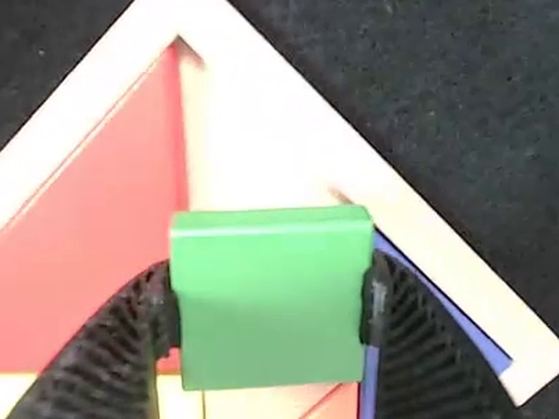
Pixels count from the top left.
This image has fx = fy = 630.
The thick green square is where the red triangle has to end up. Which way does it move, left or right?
Right
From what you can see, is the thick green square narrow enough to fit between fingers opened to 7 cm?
Yes
